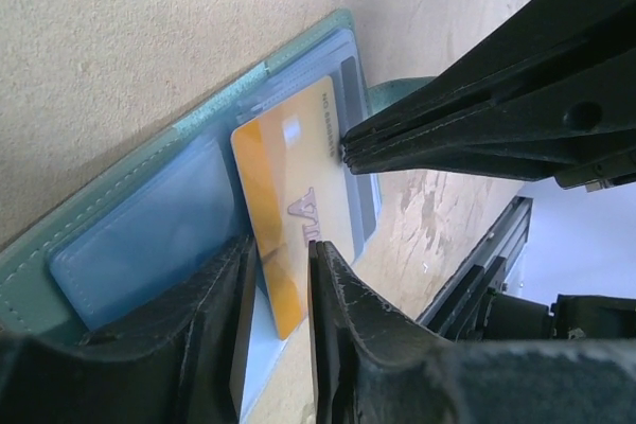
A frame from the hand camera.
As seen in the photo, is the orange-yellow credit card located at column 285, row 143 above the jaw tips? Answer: yes
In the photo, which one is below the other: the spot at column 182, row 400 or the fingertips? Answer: the spot at column 182, row 400
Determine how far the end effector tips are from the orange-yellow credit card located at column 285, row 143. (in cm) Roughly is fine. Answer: 3 centimetres
